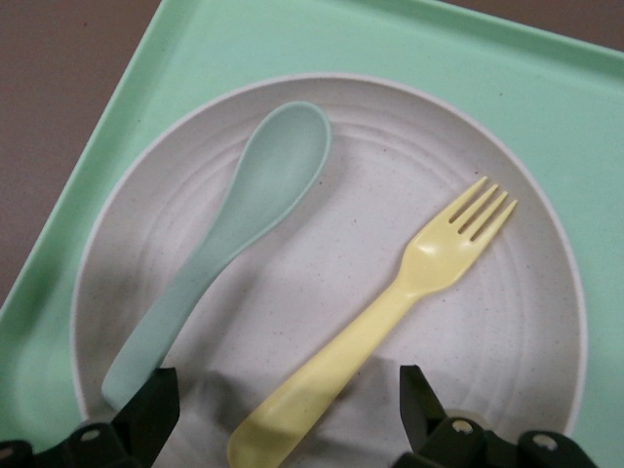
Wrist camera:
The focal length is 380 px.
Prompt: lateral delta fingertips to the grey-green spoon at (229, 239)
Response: Maybe 2.5 cm left.

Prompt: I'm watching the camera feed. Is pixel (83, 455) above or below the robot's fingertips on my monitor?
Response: Pixel (83, 455) appears below the robot's fingertips in the 2D image.

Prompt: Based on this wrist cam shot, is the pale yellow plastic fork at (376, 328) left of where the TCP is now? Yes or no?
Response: No.

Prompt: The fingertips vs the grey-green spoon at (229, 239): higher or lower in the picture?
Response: The fingertips are lower in the picture.

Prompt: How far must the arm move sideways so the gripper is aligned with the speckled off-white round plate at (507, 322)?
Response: Looks like 9.3 cm right.

